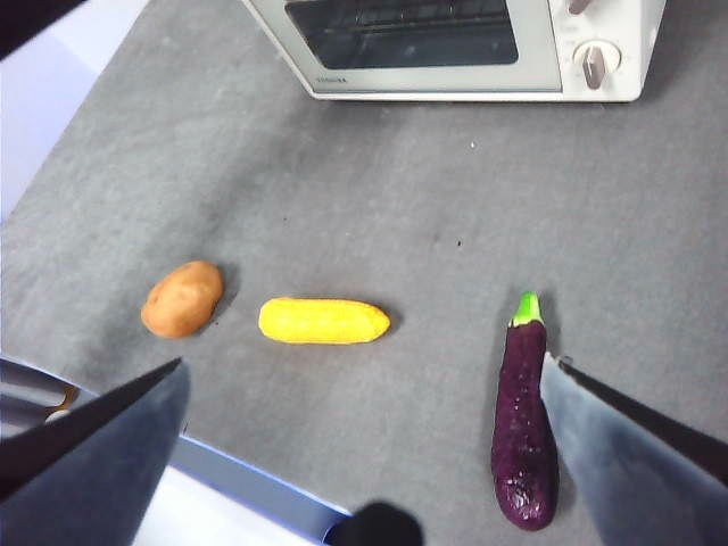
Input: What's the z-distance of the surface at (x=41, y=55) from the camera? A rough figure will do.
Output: 137 cm
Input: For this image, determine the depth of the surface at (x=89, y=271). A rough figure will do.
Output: 69 cm
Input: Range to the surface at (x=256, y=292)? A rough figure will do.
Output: 56 cm
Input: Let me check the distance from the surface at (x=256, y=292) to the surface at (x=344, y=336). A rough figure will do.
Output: 14 cm
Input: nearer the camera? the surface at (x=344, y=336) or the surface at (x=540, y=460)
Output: The surface at (x=540, y=460)
